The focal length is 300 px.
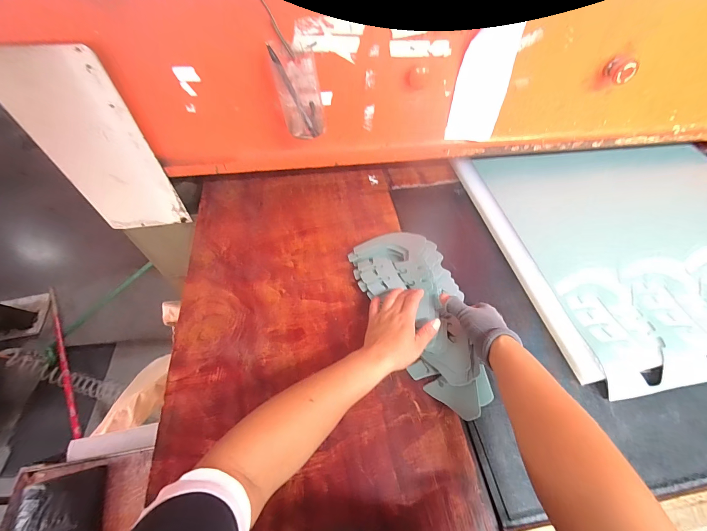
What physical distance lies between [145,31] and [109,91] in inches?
4.23

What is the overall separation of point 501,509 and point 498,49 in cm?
65.8

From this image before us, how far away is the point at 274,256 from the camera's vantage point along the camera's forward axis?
1.883ft

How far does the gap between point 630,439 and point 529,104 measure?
22.35 inches

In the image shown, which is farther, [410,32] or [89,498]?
[89,498]

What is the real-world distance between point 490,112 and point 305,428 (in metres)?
0.60

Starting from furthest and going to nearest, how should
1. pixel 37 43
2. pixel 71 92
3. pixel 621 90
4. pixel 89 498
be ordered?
pixel 621 90 → pixel 89 498 → pixel 71 92 → pixel 37 43

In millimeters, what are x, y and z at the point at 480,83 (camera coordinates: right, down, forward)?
(221, -317, 525)

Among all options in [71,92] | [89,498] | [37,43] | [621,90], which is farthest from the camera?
[621,90]

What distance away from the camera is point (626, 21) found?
0.49m

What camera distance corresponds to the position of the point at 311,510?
0.37 m

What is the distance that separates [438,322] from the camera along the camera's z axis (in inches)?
16.84

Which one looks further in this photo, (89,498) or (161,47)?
(89,498)

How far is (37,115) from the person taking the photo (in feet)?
1.52

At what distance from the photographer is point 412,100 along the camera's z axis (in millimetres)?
542

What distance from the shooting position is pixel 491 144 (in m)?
0.62

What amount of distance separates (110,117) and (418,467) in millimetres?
692

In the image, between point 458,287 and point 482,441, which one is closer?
point 482,441

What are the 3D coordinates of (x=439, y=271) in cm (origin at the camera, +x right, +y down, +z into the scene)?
(15.2, 1.1, 53.5)

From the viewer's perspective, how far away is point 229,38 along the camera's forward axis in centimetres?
45.1

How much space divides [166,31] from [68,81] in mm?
160

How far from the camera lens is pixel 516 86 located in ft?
1.78

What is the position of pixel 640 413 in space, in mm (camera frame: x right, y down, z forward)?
(405, 208, 425)
